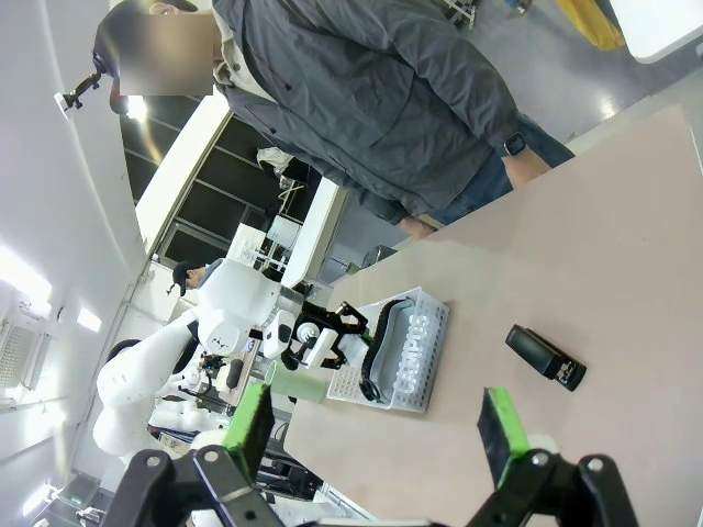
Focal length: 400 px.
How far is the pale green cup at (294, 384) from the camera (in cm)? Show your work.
Real size: about 16.7 cm
Endpoints: (266, 372), (323, 398)
Size in the image = sqrt((323 - 266)^2 + (398 - 372)^2) = 63 px
Distance from the camera = focal length * real size / size in the image = 400 * 16.7 / 63 = 106.0 cm
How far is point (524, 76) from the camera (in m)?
2.296
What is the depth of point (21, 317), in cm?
215.7
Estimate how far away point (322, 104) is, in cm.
68.9
